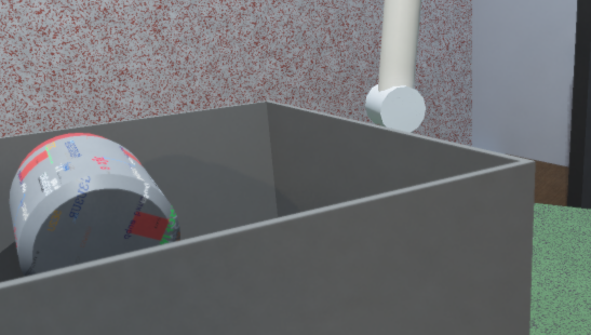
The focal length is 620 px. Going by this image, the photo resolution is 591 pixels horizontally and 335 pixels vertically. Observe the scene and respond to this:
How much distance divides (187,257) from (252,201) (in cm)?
33.4

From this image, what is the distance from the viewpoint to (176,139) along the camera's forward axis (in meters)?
0.503

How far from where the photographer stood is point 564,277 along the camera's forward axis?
0.641 metres

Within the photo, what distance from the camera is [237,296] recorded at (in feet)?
0.717

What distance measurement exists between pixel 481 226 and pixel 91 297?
0.162m

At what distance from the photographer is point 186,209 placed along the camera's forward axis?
1.697 feet

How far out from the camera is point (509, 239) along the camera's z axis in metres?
0.274

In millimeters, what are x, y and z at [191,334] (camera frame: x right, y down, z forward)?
(-36, 58, 213)

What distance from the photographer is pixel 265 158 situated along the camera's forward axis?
54.0cm

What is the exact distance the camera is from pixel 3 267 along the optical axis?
1.257 feet

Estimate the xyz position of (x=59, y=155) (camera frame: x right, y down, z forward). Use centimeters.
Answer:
(-13.5, -0.7, 36.6)

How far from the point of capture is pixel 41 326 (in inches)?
7.52

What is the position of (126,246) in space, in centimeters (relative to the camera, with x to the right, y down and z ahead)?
(-9.3, 4.4, 34.7)

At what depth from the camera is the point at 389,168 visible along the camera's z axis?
0.375 metres
